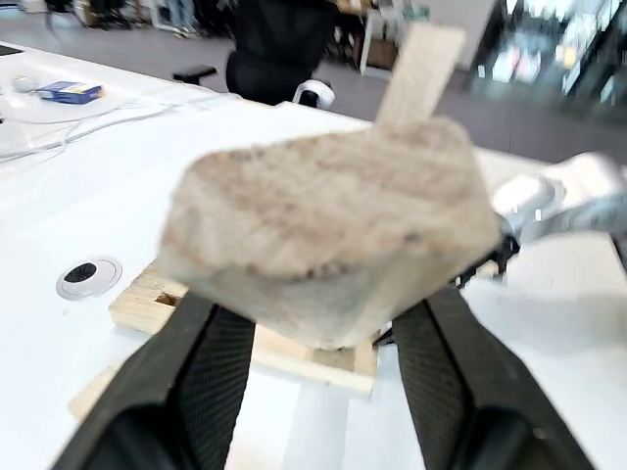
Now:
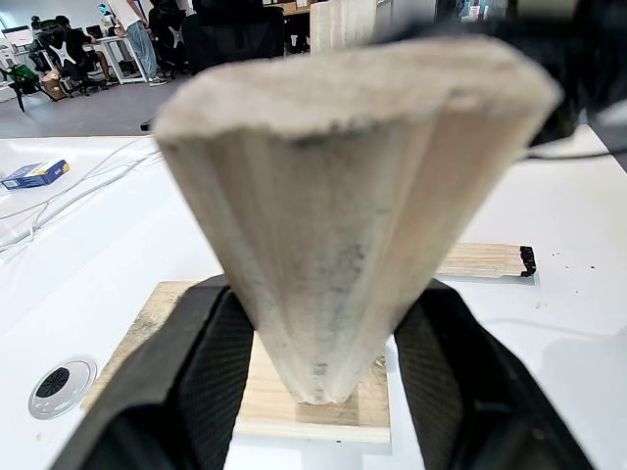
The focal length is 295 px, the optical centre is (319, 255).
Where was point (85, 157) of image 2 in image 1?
[120, 88]
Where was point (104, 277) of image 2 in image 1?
[132, 199]
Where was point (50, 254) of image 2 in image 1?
[82, 168]
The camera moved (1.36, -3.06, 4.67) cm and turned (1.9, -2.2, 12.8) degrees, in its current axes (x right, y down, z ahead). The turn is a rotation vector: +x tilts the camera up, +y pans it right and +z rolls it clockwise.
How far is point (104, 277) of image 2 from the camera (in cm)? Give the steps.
Match in image 1: (132, 199)
Lens distortion: small
Corrected for the turn = (132, 199) rotated by (-1.9, 2.2, -12.8) degrees = (142, 251)
Disparity in x = 142 − 104 = 38 px
Pixels from centre = 142 − 319 = -177 px
Depth = (focal length × move right − pixels from centre × move ahead) ÷ disparity = (295 × 1.36 − (-177) × 4.67) ÷ 38 = (401.2 − (-826.59)) ÷ 38 = 1227.79 ÷ 38 = 32.3 cm
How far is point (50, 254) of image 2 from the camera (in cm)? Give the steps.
Match in image 1: (82, 168)
Lens distortion: small
Corrected for the turn = (82, 168) rotated by (-1.9, 2.2, -12.8) degrees = (90, 232)
Disparity in x = 90 − 50 = 40 px
Pixels from centre = 90 − 319 = -229 px
Depth = (focal length × move right − pixels from centre × move ahead) ÷ disparity = (295 × 1.36 − (-229) × 4.67) ÷ 40 = (401.2 − (-1069.43)) ÷ 40 = 1470.63 ÷ 40 = 36.8 cm
